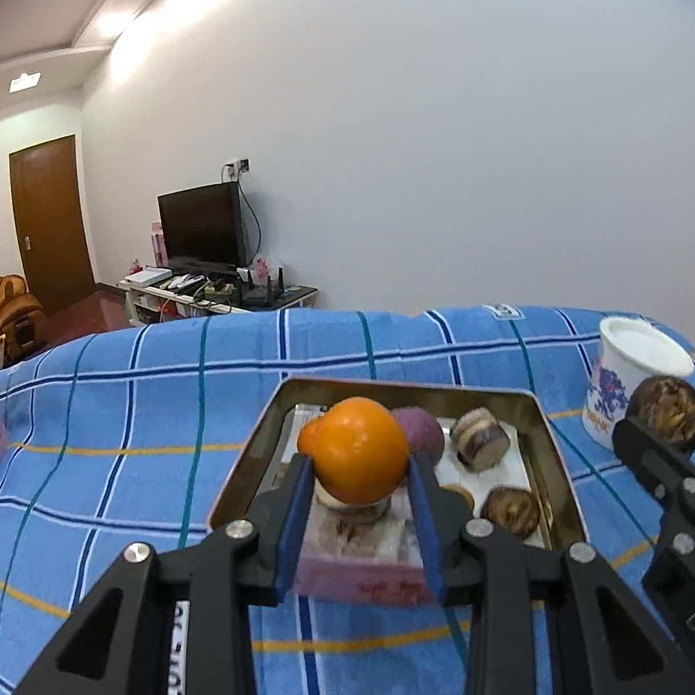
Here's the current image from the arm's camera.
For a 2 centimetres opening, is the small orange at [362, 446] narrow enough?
No

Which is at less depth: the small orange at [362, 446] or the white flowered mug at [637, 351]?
small orange

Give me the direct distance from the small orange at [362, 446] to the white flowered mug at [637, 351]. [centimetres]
25.6

